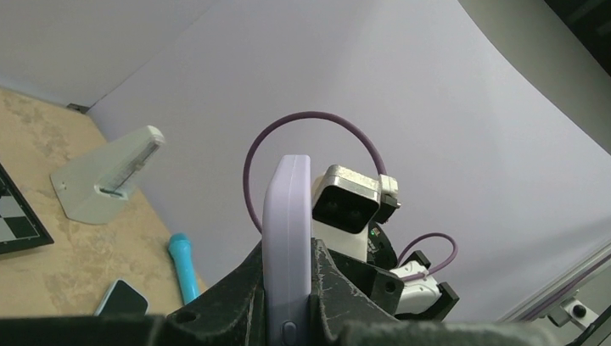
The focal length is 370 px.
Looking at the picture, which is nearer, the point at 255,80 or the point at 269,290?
the point at 269,290

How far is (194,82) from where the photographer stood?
942mm

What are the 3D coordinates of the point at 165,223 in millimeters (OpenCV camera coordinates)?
(-349, 126, 909)

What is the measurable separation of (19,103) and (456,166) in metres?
0.932

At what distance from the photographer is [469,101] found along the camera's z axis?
862 millimetres

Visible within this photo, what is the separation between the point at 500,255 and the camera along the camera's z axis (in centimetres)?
80.7

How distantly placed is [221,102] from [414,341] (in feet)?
3.092

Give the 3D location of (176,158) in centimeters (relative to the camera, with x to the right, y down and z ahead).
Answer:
(-32.4, -3.7, 92.6)

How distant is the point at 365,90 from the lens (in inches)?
35.07

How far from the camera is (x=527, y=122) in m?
0.838

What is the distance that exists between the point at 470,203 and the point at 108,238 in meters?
0.766

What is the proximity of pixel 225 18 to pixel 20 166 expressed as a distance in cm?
57.8

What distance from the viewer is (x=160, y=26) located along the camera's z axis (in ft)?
2.931

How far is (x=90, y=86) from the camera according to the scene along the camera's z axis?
0.907 meters

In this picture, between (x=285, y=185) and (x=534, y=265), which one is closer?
(x=285, y=185)

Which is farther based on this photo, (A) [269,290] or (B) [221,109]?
(B) [221,109]

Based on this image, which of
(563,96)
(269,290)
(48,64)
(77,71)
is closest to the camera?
(269,290)

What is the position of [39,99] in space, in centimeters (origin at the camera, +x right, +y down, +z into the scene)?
(-59.7, -16.4, 82.9)

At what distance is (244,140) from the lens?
2.980 ft

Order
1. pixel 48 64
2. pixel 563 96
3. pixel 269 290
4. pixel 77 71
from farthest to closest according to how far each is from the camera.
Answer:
1. pixel 563 96
2. pixel 77 71
3. pixel 48 64
4. pixel 269 290

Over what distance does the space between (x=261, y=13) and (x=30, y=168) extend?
2.025ft

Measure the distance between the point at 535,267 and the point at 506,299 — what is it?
9.7cm

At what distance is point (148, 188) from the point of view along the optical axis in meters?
0.925
